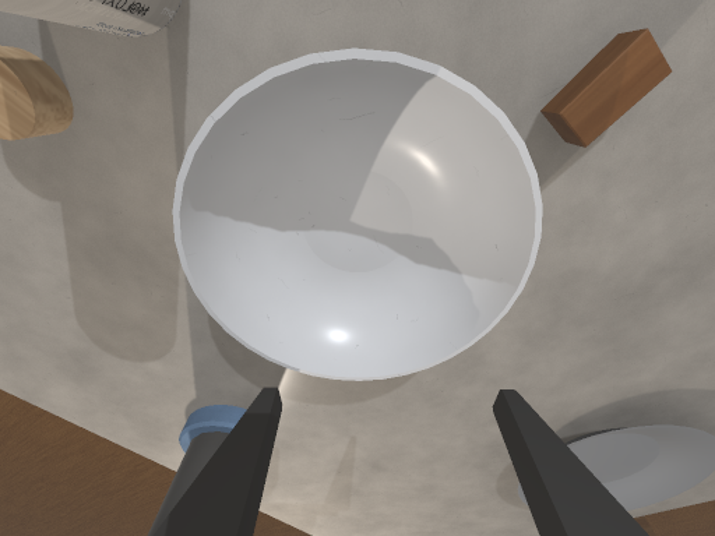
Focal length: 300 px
Is the gap between the fingertips and the plate seen at <645, 461> smaller than 600 millimetres?
(A) Yes
(B) No
A
What is the forward (approach-axis) distance from the jaw tips to the bowl seen at <358, 214>?
(A) 112 millimetres
(B) 69 millimetres
(C) 291 millimetres
(D) 180 millimetres
A
does the cylinder seen at <31, 97> fall within 300 millimetres of gripper tips
(A) Yes
(B) No
A
Quick one: depth of the block seen at <608, 87>?
(A) 462 millimetres
(B) 139 millimetres
(C) 77 millimetres
(D) 254 millimetres
B
Which way is the block seen at <608, 87>, left or right of the gripper jaws?
(A) left
(B) right
B
How far does the arm still need to advance before the fingertips are even with the spot at pixel <700, 285>?
(A) 67 millimetres
(B) 39 millimetres
(C) 117 millimetres
C
From the tips of the fingers, how far is it to the spot at pixel <590, 203>?
(A) 181 millimetres
(B) 524 millimetres
(C) 308 millimetres
A
